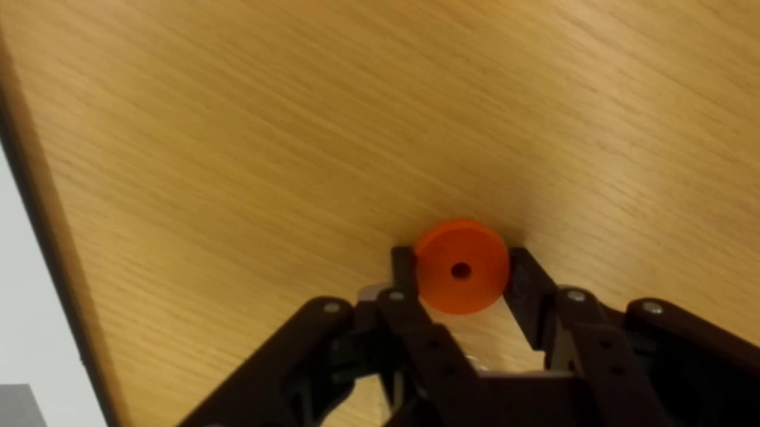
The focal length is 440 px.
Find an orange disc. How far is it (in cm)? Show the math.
Pixel: (460, 249)
Edges: (460, 219), (465, 314)
Size in pixels = √((465 - 460)² + (314 - 219)²) = 95 px
Physical size ≈ 3.6 cm
Distance = focal length × physical size / size in pixels = 440 × 3.6 / 95 = 16.7 cm
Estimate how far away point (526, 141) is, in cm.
15.4
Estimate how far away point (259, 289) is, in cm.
17.3
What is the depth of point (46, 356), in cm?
17.5
